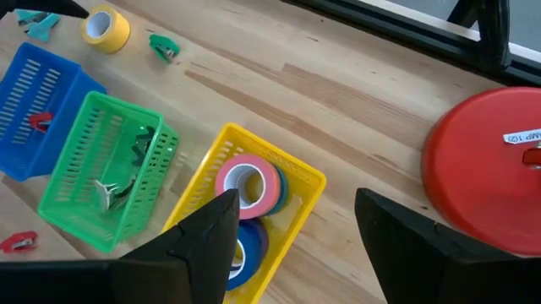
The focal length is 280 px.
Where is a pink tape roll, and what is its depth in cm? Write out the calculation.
Position in the image: (247, 165)
Edge pixels: (226, 161), (271, 208)
Size in pixels = √((271 - 226)² + (208 - 161)²) = 65 px
True size ≈ 6.3 cm
Depth = focal length · true size / size in pixels = 280 · 6.3 / 65 = 27.1 cm
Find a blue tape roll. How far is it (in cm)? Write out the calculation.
Position in the image: (248, 237)
Edge pixels: (242, 284), (254, 223)
Size in pixels = √((254 - 242)² + (284 - 223)²) = 62 px
True size ≈ 5.6 cm
Depth = focal length · true size / size in pixels = 280 · 5.6 / 62 = 25.3 cm
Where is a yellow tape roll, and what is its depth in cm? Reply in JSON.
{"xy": [106, 26], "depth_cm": 39.4}
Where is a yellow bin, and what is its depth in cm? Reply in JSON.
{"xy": [237, 142], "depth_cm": 29.2}
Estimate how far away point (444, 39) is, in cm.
27.5
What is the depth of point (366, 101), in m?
0.297
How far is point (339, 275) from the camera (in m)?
0.275
